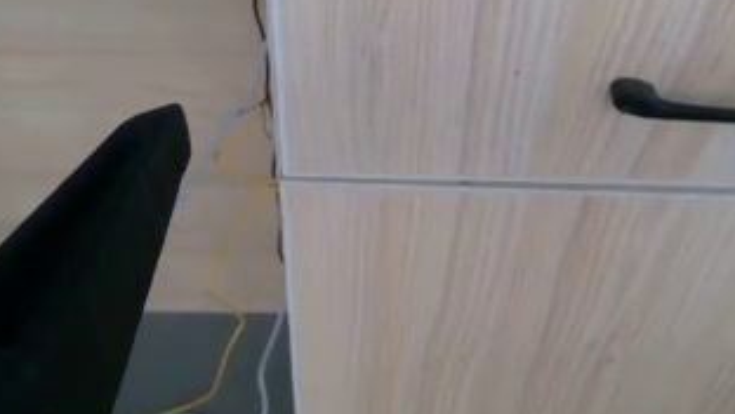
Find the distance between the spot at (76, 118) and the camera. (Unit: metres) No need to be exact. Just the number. 1.01
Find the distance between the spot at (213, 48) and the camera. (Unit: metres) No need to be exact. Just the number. 0.92
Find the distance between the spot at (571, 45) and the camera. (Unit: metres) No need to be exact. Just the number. 0.34
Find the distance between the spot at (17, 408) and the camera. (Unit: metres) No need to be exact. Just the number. 0.08
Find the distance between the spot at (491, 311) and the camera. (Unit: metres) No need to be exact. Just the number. 0.49
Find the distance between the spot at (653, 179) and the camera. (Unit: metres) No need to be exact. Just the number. 0.40
